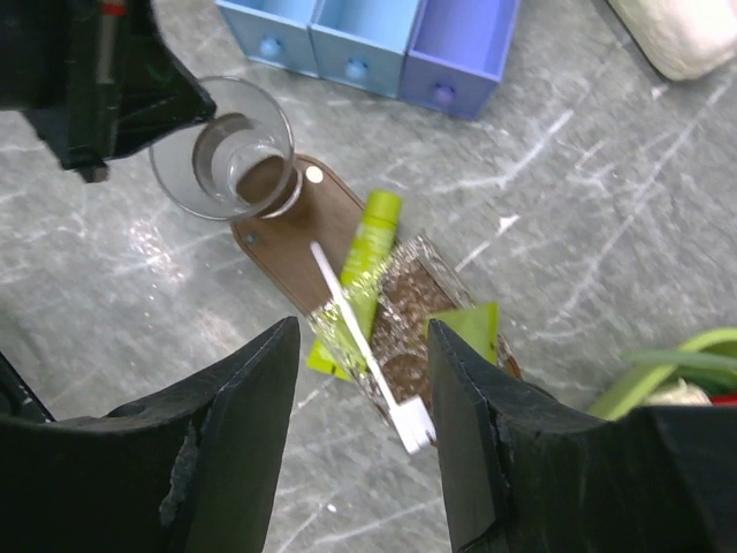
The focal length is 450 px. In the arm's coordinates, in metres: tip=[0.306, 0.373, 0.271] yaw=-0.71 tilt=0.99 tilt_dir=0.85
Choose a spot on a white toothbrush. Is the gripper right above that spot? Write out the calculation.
White toothbrush: at (410, 417)
Going straight down, the gripper lands at: (367, 327)
Offset right in the picture ≈ 0.028 m
Offset up in the picture ≈ -0.055 m
Picture right, in the arm's axes = (cos(yaw), sin(yaw)) = (cos(-0.71), sin(-0.71)) = (0.758, -0.652)
Picture up, in the arm's axes = (-sin(yaw), cos(yaw)) = (0.652, 0.758)
Move = offset right * picture right + offset up * picture up = 0.028 * (0.758, -0.652) + (-0.055) * (0.652, 0.758) = (-0.015, -0.060) m
Goal = tip + move = (0.306, 0.373) + (-0.015, -0.060) = (0.291, 0.313) m
Length of the move = sqrt((-0.015)^2 + (-0.060)^2) = 0.062 m
Lined up (within 0.02 m)? 0.062 >= 0.02, so no
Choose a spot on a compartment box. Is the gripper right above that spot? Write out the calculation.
Compartment box: at (462, 37)
Going straight down, the gripper lands at: (367, 327)
Offset right in the picture ≈ 0.087 m
Offset up in the picture ≈ 0.269 m
Picture right, in the arm's axes = (cos(yaw), sin(yaw)) = (cos(-0.71), sin(-0.71)) = (0.758, -0.652)
Picture up, in the arm's axes = (-sin(yaw), cos(yaw)) = (0.652, 0.758)
Move = offset right * picture right + offset up * picture up = 0.087 * (0.758, -0.652) + 0.269 * (0.652, 0.758) = (0.241, 0.147) m
Goal = tip + move = (0.306, 0.373) + (0.241, 0.147) = (0.547, 0.520) m
Length of the move = sqrt(0.241^2 + 0.147^2) = 0.282 m
Lined up (within 0.02 m)? 0.282 >= 0.02, so no
